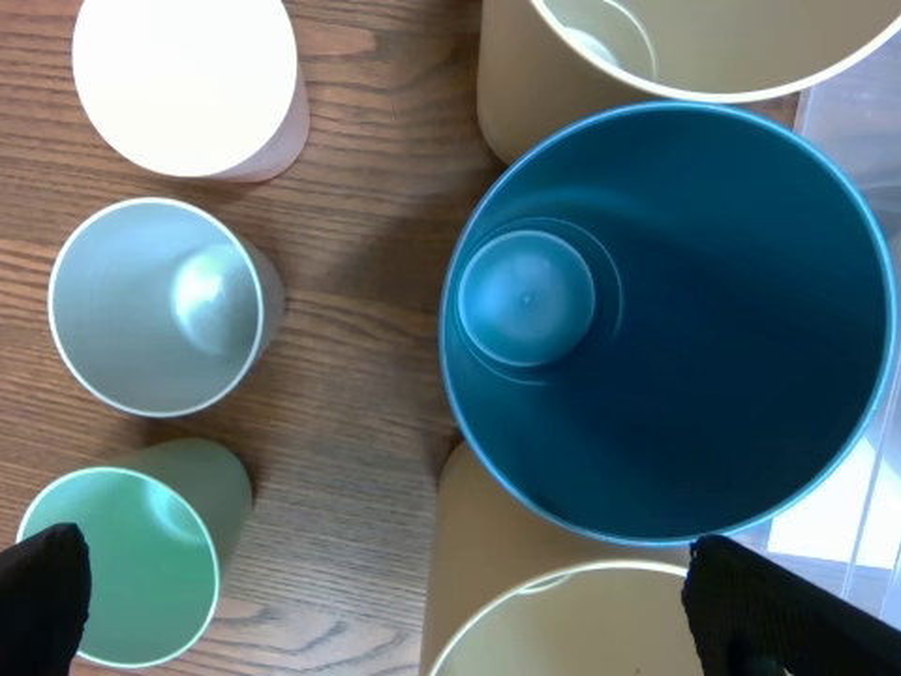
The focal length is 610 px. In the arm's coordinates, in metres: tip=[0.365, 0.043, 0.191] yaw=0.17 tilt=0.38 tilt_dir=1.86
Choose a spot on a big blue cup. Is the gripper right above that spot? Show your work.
Big blue cup: at (667, 307)
Going straight down, the gripper lands at: (410, 378)
Error right in the image: about 0.093 m
Error up in the image: about 0.037 m
Image right, in the arm's axes = (cos(yaw), sin(yaw)) = (cos(0.17), sin(0.17)) = (0.986, 0.169)
Image up, in the arm's axes = (-sin(yaw), cos(yaw)) = (-0.169, 0.986)
Move = error right * image right + error up * image up = 0.093 * (0.986, 0.169) + 0.037 * (-0.169, 0.986) = (0.085, 0.052) m
New position = tip + move = (0.365, 0.043) + (0.085, 0.052) = (0.450, 0.095) m
Length of the move = sqrt(0.085^2 + 0.052^2) = 0.100 m
Lined up (within 0.02 m)? 0.100 >= 0.02, so no
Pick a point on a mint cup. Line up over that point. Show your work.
Mint cup: at (158, 507)
Going straight down, the gripper lands at: (410, 378)
Error right in the image: about -0.124 m
Error up in the image: about -0.068 m
Image right, in the arm's axes = (cos(yaw), sin(yaw)) = (cos(0.17), sin(0.17)) = (0.986, 0.169)
Image up, in the arm's axes = (-sin(yaw), cos(yaw)) = (-0.169, 0.986)
Move = error right * image right + error up * image up = -0.124 * (0.986, 0.169) + (-0.068) * (-0.169, 0.986) = (-0.111, -0.088) m
New position = tip + move = (0.365, 0.043) + (-0.111, -0.088) = (0.254, -0.045) m
Length of the move = sqrt((-0.111)^2 + (-0.088)^2) = 0.142 m
Already lined up (within 0.02 m)? 0.142 >= 0.02, so no
